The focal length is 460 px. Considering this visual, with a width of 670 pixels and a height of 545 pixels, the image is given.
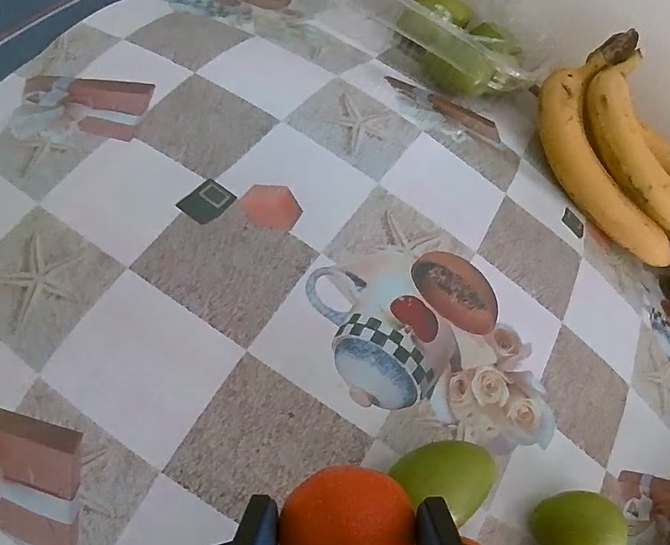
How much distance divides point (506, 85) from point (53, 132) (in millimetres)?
288

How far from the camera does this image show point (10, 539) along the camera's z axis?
119 millimetres

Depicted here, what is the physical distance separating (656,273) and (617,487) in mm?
193

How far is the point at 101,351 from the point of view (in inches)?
6.56

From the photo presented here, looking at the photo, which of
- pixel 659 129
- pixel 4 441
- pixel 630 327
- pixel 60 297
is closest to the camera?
pixel 4 441

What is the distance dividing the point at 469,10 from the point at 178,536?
1.425 feet

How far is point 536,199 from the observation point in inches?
11.36

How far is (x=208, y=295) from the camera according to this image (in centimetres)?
19.2

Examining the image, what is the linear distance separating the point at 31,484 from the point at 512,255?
26.5cm

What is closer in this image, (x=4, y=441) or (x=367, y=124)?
(x=4, y=441)

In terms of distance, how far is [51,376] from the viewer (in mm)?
156

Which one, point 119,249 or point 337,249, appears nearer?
point 119,249

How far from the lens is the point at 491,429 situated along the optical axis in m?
0.199

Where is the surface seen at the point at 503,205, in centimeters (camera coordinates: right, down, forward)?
(10.3, -4.5, 27.3)

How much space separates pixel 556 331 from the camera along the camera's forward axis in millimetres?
239

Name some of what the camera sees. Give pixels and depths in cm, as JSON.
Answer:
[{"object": "orange", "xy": [347, 534], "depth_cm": 9.5}, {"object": "tabletop", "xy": [155, 377], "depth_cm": 16.9}]

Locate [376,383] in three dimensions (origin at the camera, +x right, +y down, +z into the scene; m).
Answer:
(0.018, 0.048, 0.194)

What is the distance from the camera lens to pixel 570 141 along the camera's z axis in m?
0.291
